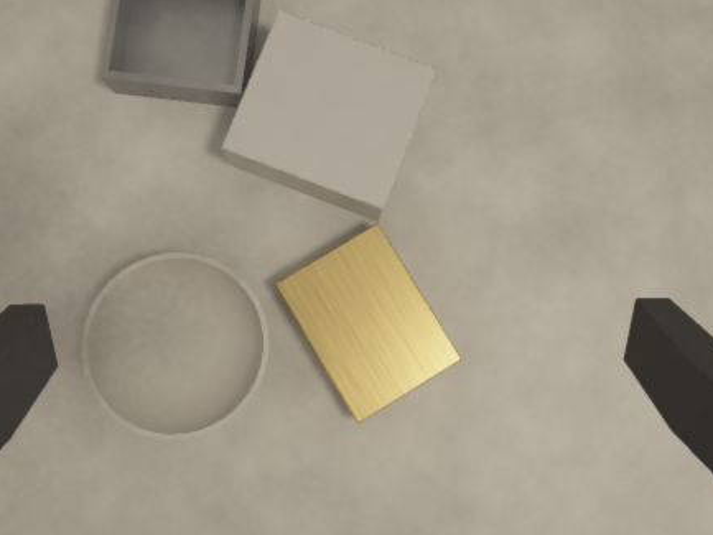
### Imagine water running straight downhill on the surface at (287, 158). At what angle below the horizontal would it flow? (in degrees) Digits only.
0

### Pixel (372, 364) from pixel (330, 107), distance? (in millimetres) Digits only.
145

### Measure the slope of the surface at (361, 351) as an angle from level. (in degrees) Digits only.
0

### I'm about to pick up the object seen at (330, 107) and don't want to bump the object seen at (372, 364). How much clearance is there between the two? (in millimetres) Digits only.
4

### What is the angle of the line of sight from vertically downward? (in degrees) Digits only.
6

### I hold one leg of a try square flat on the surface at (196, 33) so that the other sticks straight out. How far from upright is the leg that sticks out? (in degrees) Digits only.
0

